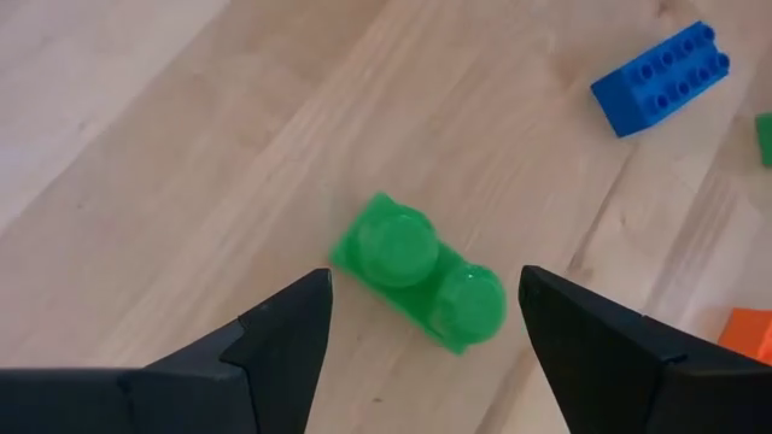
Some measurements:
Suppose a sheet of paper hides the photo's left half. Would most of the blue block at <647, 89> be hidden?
no

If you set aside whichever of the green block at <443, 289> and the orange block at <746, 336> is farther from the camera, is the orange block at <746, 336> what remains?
no

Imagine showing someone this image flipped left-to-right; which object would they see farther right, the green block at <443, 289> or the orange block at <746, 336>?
the green block

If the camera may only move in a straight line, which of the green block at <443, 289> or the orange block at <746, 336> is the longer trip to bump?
the orange block

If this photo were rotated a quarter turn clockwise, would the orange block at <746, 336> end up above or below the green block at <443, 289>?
below

